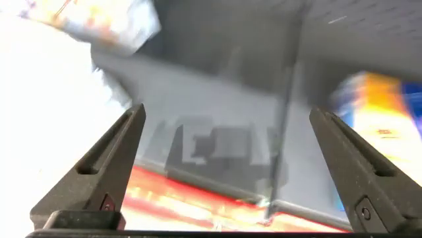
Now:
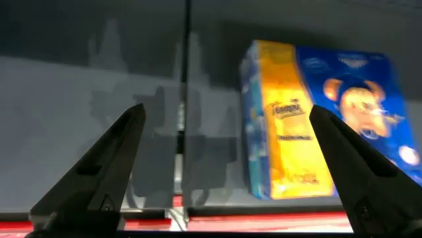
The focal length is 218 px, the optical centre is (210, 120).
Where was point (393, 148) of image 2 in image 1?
out of view
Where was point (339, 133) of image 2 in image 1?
on the gripper
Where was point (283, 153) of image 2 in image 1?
hidden
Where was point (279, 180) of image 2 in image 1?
hidden
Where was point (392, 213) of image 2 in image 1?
on the gripper
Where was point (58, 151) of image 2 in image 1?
[183, 136]
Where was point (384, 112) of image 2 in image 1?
out of view
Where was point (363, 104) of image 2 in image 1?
out of view
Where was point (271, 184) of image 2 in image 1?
hidden
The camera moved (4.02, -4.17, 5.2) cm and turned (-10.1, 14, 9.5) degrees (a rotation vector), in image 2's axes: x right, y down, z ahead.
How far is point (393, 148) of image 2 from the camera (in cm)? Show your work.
Match in image 1: out of view, so can't triangulate
Depth ≈ 20.4 cm
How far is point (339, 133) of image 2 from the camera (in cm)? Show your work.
Match in image 1: it moves with the camera, so can't triangulate
Depth ≈ 9.5 cm
